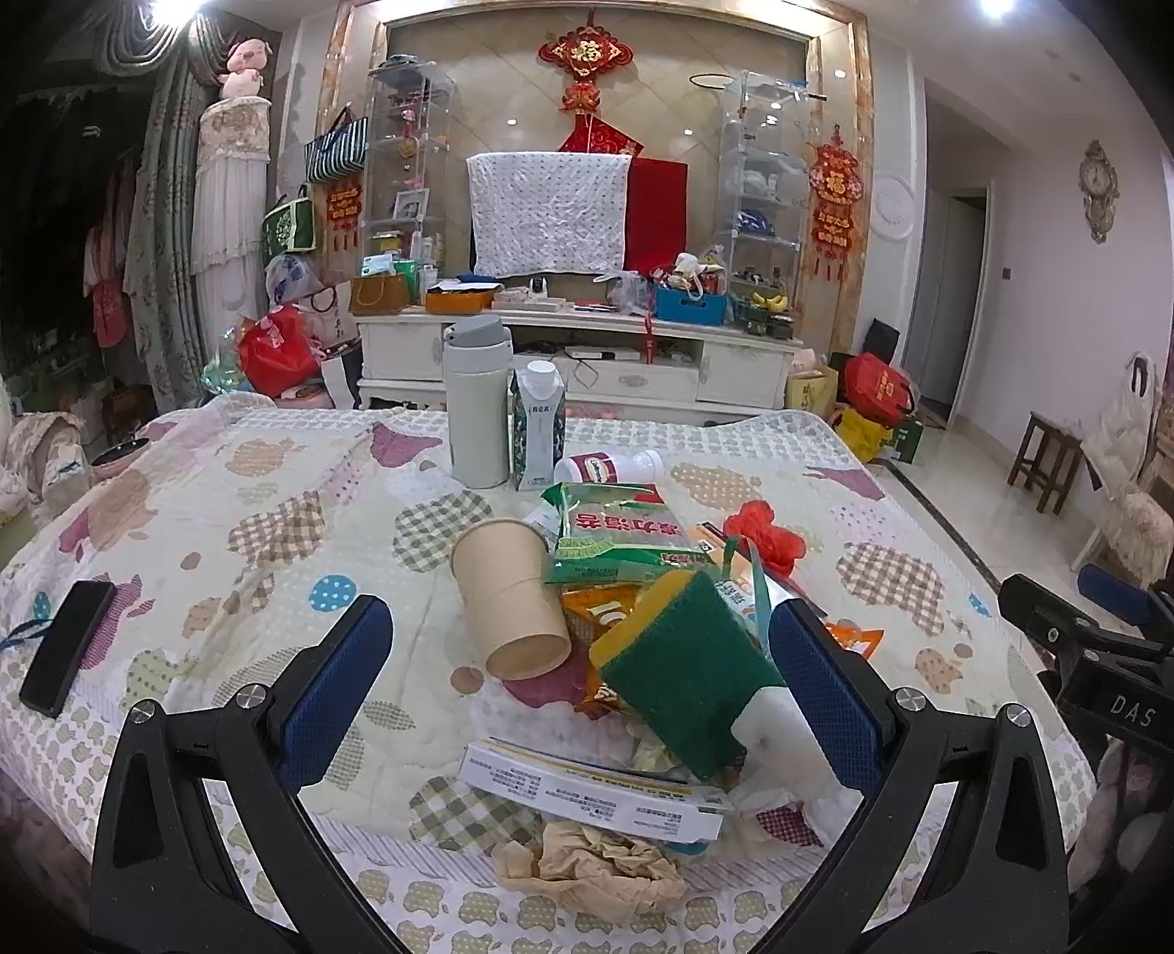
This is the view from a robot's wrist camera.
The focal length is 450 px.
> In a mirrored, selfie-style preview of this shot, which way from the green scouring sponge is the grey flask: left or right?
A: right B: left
A
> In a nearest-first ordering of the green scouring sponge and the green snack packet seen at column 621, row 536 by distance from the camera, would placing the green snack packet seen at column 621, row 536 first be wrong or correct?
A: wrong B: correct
A
